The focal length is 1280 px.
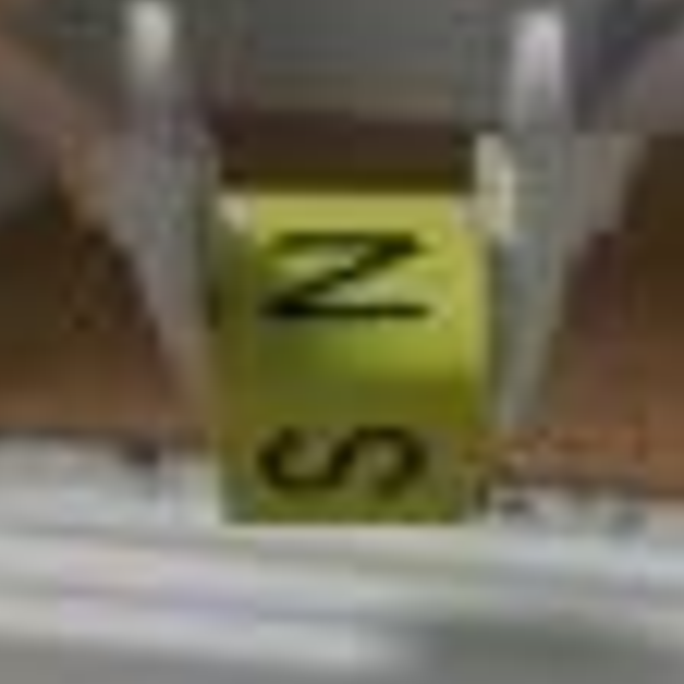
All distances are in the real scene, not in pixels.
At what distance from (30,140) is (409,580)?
229 mm

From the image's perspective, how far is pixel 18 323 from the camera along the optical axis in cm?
30.5

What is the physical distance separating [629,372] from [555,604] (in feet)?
0.247

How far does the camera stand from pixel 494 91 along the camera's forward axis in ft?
1.676

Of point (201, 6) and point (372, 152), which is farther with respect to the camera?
point (201, 6)

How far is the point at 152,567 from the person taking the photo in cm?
23.4

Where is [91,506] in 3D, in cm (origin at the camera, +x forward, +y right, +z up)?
(25.3, -4.9, -3.2)

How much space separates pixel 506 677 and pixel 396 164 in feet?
0.883

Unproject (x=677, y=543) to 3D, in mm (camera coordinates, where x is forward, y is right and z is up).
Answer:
(236, 62, -37)

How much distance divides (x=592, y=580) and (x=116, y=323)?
0.133 meters

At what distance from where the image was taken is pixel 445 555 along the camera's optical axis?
23.7cm

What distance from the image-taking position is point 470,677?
0.206m

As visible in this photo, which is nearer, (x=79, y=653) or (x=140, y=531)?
(x=79, y=653)

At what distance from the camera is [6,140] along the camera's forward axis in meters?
0.385

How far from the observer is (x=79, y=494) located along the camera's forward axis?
25.7cm

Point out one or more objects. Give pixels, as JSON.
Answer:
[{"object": "yellow block", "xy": [348, 360]}]

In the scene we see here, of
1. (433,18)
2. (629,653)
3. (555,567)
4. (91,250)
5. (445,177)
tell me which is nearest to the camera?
(629,653)

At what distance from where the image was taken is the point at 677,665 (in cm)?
20.8
